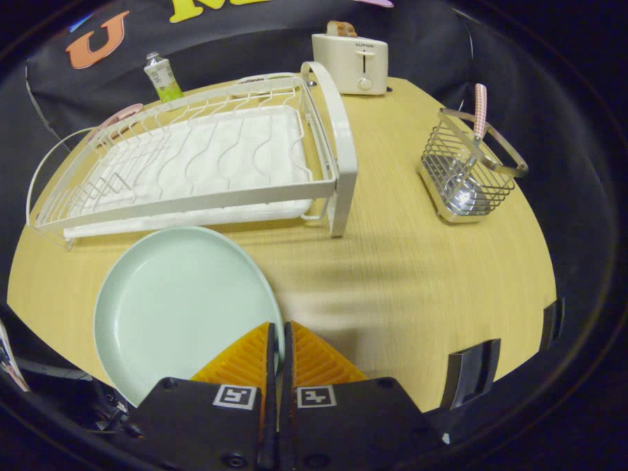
Input: Could you estimate how far the pale green plate near 179,305 is from the camera, in cm? No need to be exact. Answer in a sentence.
Output: The distance between the lens and the pale green plate near 179,305 is 15 cm.
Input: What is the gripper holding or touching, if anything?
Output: Possibly the plate's edge, but it's unclear
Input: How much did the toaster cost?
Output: Can't tell from the photo
Input: Distance from camera to pixel 169,135 minus distance to pixel 157,275: what is it, in cm? No need to be exact. Answer in a sentence.
Output: Compared with pixel 157,275, pixel 169,135 is farther from the lens by 13 cm.
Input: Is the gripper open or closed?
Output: The gripper looks closed, or very nearly so, with its two fingers close together.
